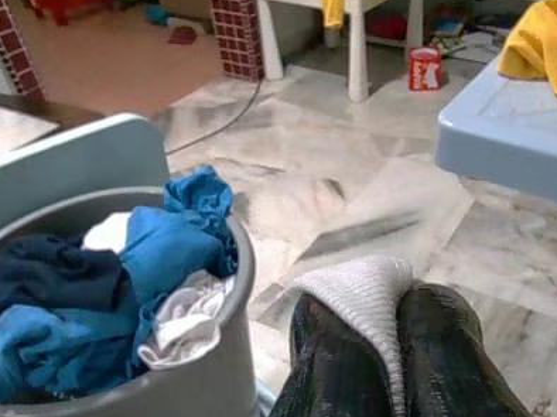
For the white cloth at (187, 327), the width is 6 cm.
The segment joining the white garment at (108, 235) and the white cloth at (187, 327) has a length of 17 cm.
